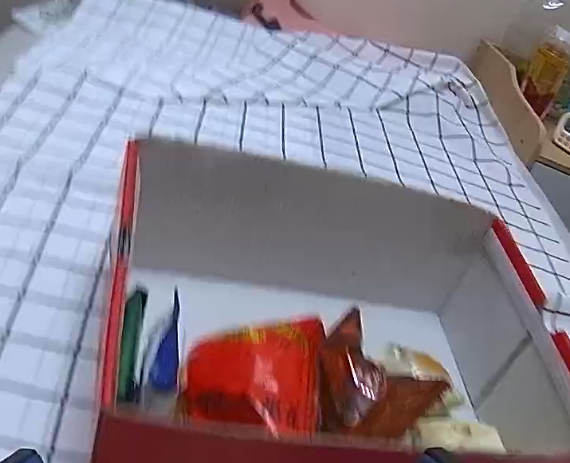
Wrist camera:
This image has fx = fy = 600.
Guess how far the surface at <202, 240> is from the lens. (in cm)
41.8 cm
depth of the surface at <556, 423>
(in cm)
33.2 cm
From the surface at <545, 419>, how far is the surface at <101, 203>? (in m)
0.372 m
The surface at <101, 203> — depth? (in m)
0.475 m
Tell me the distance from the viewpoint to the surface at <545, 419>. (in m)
0.343 m
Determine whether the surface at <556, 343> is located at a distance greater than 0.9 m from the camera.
no
